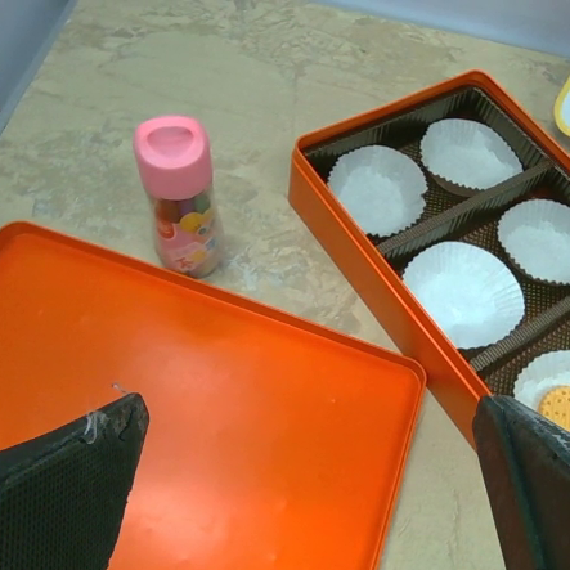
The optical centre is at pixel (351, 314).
Give the pink-capped bottle's coordinates in the camera frame, in centimeters, with axes x right, y down, z forward.

(-10.1, -9.4, 31.0)

Please report the offset of the white paper cup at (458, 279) from the fingertips as a signed x, y, z triple in centimeters along the camera axes x right, y down, z forward.

(9.0, -5.2, 28.1)

hey, could you tell me where the orange cookie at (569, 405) is compared to the gripper's fingertips? i'd like x, y, z in centimeters, with the camera's axes being x right, y down, z forward.

(16.2, 4.0, 24.3)

